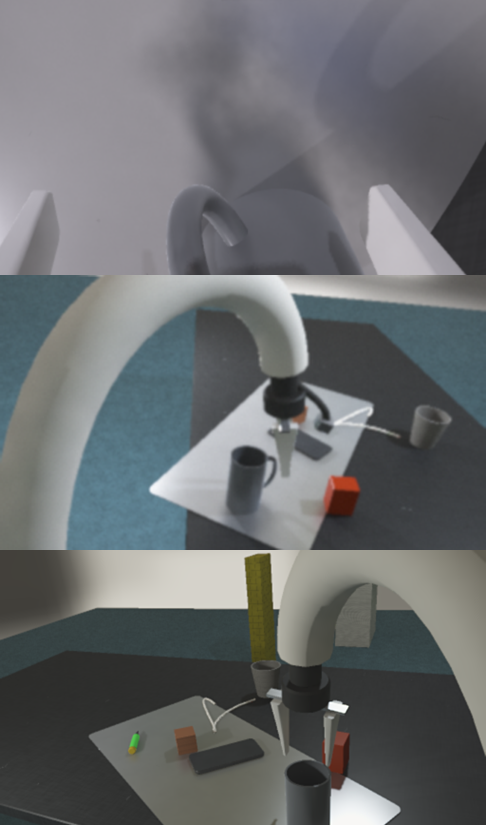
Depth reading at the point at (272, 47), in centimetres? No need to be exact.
17 cm
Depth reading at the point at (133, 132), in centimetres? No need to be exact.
17 cm
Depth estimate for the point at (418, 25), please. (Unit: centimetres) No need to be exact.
17 cm
